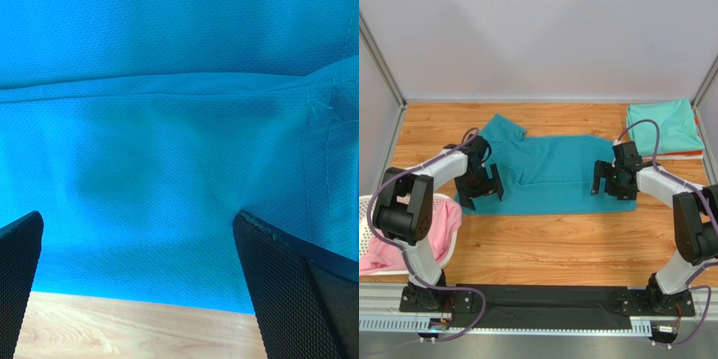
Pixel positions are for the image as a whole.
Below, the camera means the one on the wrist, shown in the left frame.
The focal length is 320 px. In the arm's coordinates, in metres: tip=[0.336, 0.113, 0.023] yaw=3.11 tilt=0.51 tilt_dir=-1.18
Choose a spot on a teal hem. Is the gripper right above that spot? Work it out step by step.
Teal hem: pixel (343, 149)
Going straight down, the gripper lands at: (145, 203)
Error right in the image ≈ 0.080 m
Error up in the image ≈ 0.035 m
Image right, in the arm's axes = (cos(yaw), sin(yaw)) = (cos(3.11), sin(3.11)) = (-1.000, 0.032)
Image up, in the arm's axes = (-sin(yaw), cos(yaw)) = (-0.032, -1.000)
Move = error right · image right + error up · image up = 0.080 · (-1.000, 0.032) + 0.035 · (-0.032, -1.000) = (-0.081, -0.032) m
Target = tip + move = (0.336, 0.113) + (-0.081, -0.032) = (0.255, 0.081) m
Distance to move = √((-0.081)² + (-0.032)²) = 0.087 m
Lined up (within 0.02 m)? 0.087 ≥ 0.02, so no
